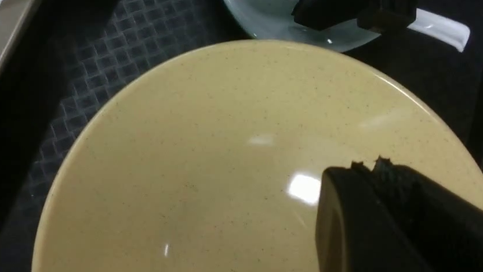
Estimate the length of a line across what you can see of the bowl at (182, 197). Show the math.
Actual size: about 20.0 cm
Opposite edges: (66, 158), (471, 158)
Size in the image = 471 - 66 = 405 px
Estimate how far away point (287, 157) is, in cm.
30.7
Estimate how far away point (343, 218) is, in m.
0.096
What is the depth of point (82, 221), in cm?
24.5
